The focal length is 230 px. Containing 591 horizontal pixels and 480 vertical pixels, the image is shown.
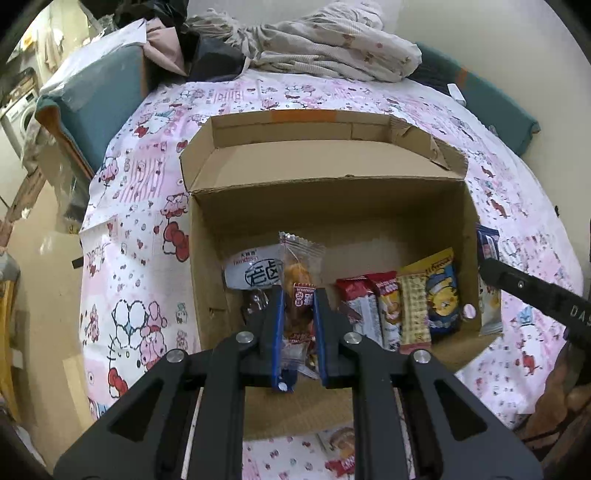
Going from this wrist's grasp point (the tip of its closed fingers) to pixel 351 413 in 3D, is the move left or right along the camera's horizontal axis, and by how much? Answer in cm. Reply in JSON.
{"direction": "right", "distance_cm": 4.1}

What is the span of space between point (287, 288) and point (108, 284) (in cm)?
27.8

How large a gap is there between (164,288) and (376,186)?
26.2 centimetres

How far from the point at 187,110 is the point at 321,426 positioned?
61.7cm

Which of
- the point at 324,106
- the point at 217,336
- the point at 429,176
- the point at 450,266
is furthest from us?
the point at 324,106

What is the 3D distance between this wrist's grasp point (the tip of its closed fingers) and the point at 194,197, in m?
0.103

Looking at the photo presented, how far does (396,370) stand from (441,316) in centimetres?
20.4

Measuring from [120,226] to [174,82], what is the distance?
62.8 cm

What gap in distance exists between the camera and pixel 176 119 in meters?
0.419

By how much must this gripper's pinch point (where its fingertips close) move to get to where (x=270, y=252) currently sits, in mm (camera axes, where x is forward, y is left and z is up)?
(111, 28, 18)

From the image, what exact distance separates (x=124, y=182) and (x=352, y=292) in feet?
1.371

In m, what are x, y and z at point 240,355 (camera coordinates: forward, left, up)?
(0.070, 0.020, -0.042)

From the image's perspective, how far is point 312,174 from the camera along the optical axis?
0.573ft

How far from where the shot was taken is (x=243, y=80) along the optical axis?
2.022 ft

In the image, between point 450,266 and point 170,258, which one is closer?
point 450,266

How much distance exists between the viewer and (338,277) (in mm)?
251

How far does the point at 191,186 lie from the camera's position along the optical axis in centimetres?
15.8

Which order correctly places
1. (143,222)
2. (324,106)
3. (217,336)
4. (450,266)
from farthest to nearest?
(324,106)
(143,222)
(450,266)
(217,336)

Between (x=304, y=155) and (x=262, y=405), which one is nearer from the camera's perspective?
(x=262, y=405)

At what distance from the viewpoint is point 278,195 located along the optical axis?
7.04 inches

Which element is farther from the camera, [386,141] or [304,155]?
[386,141]

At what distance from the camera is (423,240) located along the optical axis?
28.2cm

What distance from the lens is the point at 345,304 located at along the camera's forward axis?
8.99 inches

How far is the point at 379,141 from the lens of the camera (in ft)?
1.118

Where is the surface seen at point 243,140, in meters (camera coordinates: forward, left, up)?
(0.297, 0.075, 0.137)

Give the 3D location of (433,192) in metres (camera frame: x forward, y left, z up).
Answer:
(0.221, -0.155, 0.050)

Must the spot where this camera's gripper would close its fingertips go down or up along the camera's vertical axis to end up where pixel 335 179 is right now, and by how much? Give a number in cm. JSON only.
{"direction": "up", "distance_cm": 7.9}
